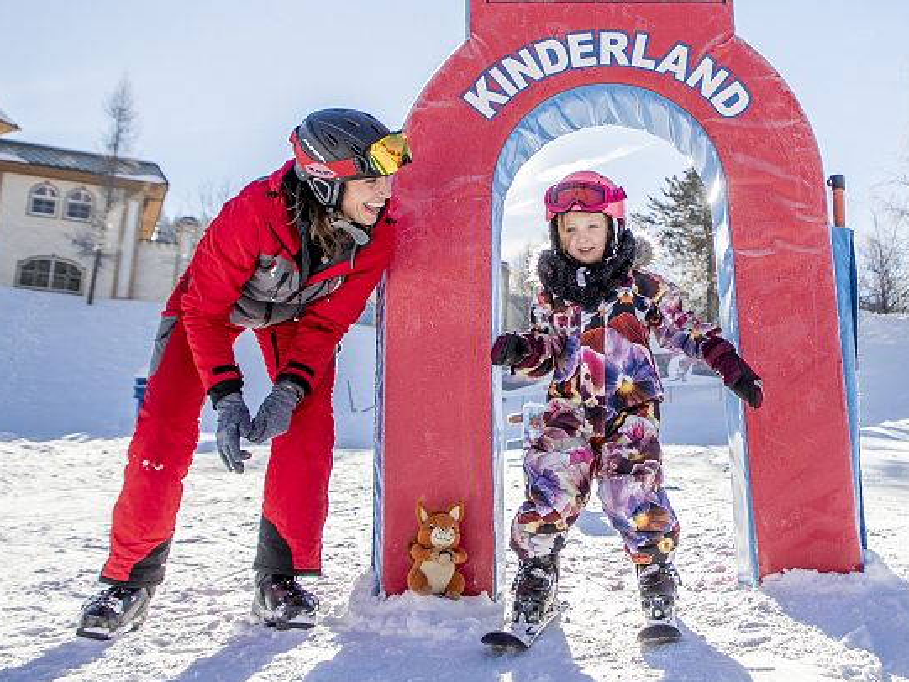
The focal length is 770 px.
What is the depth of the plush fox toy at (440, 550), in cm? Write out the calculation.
Opposite edges: (455, 503), (450, 598)
Real span ≈ 32.5 cm
Span in the image = sqrt((455 - 450)^2 + (598 - 503)^2) = 95 px
Distance = focal length * real span / span in the image = 770 * 32.5 / 95 = 263.4 cm
